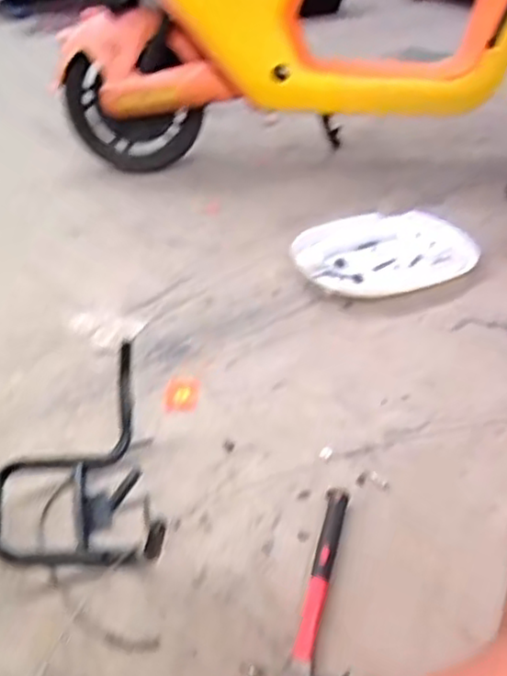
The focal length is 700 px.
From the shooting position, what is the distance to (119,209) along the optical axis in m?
1.66

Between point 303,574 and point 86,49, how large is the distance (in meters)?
1.33

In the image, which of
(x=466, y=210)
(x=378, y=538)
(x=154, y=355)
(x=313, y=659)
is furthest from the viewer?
(x=466, y=210)

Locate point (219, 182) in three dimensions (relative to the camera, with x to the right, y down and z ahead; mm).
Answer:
(-83, -385, 1694)

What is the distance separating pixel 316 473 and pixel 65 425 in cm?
38.7

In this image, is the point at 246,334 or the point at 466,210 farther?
the point at 466,210

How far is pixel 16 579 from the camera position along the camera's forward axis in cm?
85.1

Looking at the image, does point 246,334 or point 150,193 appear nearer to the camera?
point 246,334

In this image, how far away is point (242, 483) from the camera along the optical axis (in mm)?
975

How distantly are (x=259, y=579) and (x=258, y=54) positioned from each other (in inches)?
47.47

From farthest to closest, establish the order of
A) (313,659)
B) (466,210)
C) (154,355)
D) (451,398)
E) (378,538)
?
(466,210) → (154,355) → (451,398) → (378,538) → (313,659)

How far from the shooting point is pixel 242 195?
1643mm

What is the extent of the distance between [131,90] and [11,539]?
1165mm

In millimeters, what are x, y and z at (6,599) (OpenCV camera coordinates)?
(-290, 307, 833)

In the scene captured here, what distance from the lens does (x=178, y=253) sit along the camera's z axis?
57.95 inches

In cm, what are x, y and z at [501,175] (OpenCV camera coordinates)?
(61.2, -40.3, 171.6)

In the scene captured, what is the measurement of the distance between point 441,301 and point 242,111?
3.441ft

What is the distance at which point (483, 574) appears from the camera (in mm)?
825

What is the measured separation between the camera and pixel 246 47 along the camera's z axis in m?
1.59

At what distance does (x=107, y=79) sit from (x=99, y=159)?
21.6 cm

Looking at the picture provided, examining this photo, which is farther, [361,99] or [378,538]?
[361,99]

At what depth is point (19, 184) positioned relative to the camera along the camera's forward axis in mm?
1710

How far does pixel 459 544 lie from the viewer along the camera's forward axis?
0.86 meters
